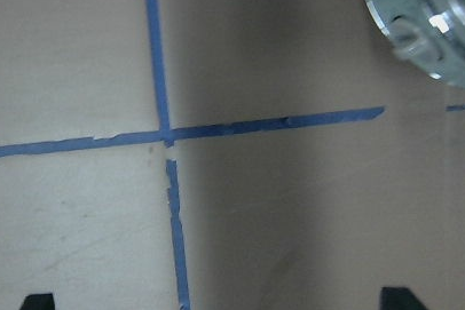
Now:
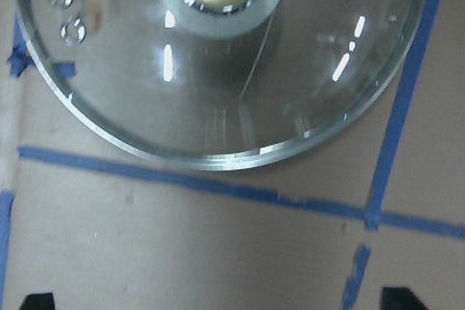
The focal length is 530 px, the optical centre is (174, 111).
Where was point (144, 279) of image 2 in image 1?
[20, 235]
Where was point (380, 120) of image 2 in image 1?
[146, 62]
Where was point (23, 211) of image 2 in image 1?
out of view
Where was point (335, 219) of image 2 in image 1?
[142, 145]
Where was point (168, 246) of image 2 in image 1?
[29, 203]
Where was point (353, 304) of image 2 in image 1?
[180, 208]
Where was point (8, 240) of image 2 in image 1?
out of view
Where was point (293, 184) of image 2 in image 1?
[102, 128]
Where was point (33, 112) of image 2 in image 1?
out of view
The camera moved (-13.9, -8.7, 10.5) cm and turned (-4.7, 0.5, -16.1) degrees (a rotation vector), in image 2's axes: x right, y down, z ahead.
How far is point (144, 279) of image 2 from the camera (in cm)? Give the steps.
Same point in image 1: (20, 235)
Lens distortion: small
Without the rotation = (20, 235) rotated by (4.7, -0.5, 16.1) degrees = (-5, 143)
Disparity in x = -5 - 144 = -149 px
Pixels from centre = -5 - 174 = -179 px
Depth = (focal length * move right - pixels from centre * move ahead) / disparity = (530 * (-13.9) - (-179) * 10.5) / (-149) = (-7367 - (-1879.5)) / (-149) = -5487.5 / (-149) = 36.8 cm
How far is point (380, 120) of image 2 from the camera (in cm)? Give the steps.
Same point in image 1: (146, 62)
Lens distortion: small
Without the rotation = (146, 62) rotated by (4.7, -0.5, 16.1) degrees = (162, 12)
Disparity in x = 162 - 380 = -218 px
Pixels from centre = 162 - 174 = -12 px
Depth = (focal length * move right - pixels from centre * move ahead) / disparity = (530 * (-13.9) - (-12) * 10.5) / (-218) = (-7367 - (-126)) / (-218) = -7241 / (-218) = 33.2 cm
